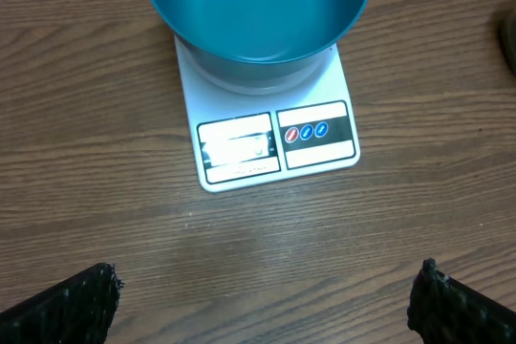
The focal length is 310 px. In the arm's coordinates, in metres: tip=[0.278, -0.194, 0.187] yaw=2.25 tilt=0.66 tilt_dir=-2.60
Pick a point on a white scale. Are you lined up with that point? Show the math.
White scale: pixel (273, 132)
Going straight down, the gripper lands at: (244, 249)
Gap right in the image ≈ 0.022 m
Gap up in the image ≈ 0.105 m
Image right, in the arm's axes = (cos(yaw), sin(yaw)) = (cos(2.25), sin(2.25)) = (-0.628, 0.778)
Image up, in the arm's axes = (-sin(yaw), cos(yaw)) = (-0.778, -0.628)
Move = gap right * image right + gap up * image up = 0.022 * (-0.628, 0.778) + 0.105 * (-0.778, -0.628) = (-0.096, -0.049) m
New position = tip + move = (0.278, -0.194) + (-0.096, -0.049) = (0.182, -0.243) m
Distance to move = sqrt((-0.096)^2 + (-0.049)^2) = 0.108 m
Lined up (within 0.02 m)? 0.108 >= 0.02, so no
